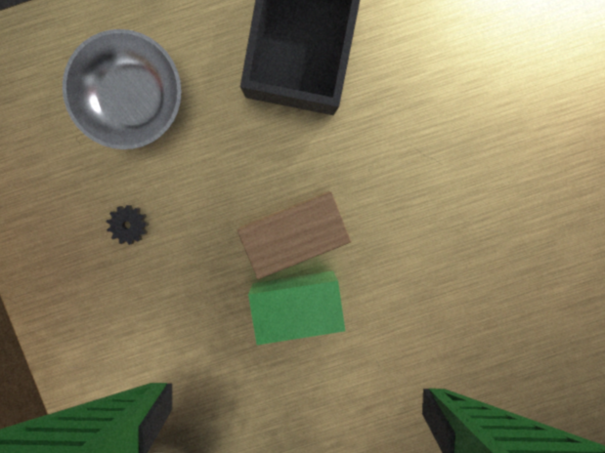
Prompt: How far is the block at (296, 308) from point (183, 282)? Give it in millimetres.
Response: About 108 millimetres.

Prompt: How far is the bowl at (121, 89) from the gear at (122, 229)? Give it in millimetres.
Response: About 117 millimetres.

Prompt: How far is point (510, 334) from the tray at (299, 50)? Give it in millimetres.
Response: About 310 millimetres.

